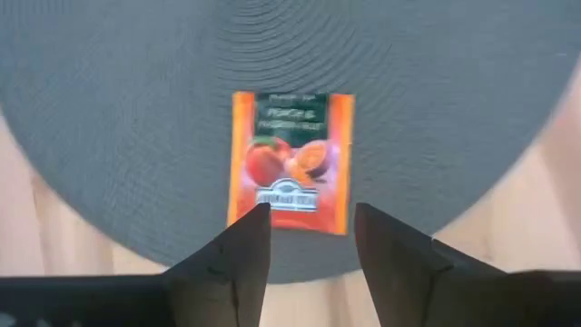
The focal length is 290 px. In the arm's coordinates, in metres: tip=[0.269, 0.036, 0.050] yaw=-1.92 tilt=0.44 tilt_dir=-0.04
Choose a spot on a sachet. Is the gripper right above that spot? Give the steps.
Sachet: at (290, 162)
Spot straight below the gripper: (320, 204)
Offset right in the image ≈ -0.016 m
Offset up in the image ≈ 0.024 m
Image right, in the arm's axes = (cos(yaw), sin(yaw)) = (cos(-1.92), sin(-1.92)) = (-0.342, -0.940)
Image up, in the arm's axes = (-sin(yaw), cos(yaw)) = (0.940, -0.342)
Move = offset right × image right + offset up × image up = -0.016 × (-0.342, -0.940) + 0.024 × (0.940, -0.342) = (0.028, 0.007) m
Target = tip + move = (0.269, 0.036) + (0.028, 0.007) = (0.297, 0.043) m
Distance to move = √(0.028² + 0.007²) = 0.029 m
Lined up (within 0.02 m)? 0.029 ≥ 0.02, so no
